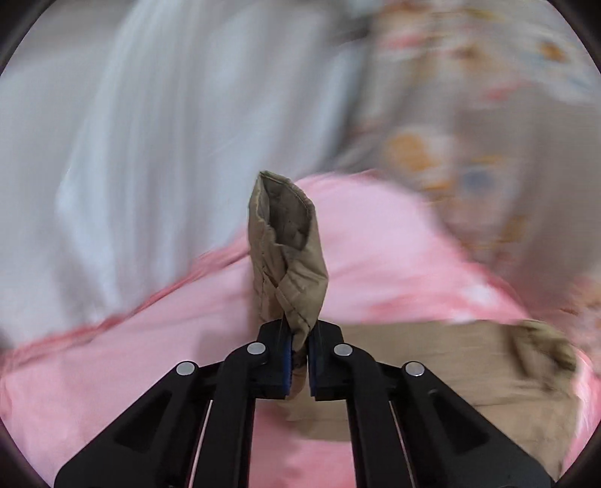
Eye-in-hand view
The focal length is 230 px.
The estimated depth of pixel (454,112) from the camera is 308 millimeters.
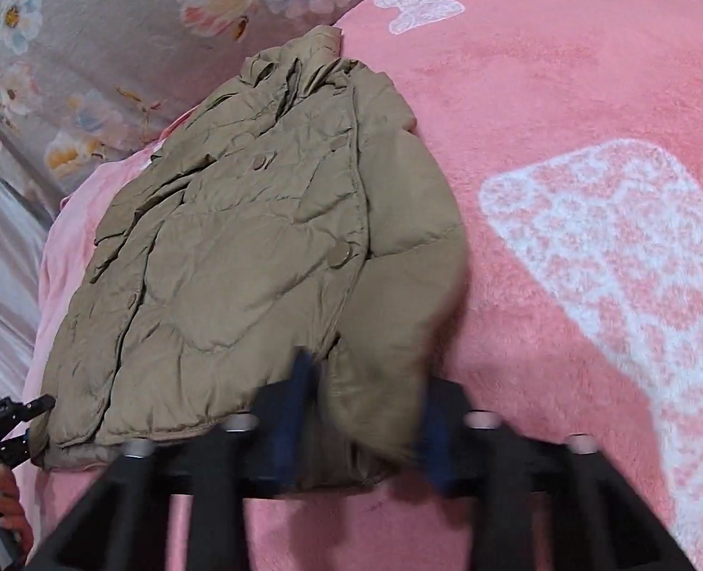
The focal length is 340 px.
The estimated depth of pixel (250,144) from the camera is 276 millimeters.
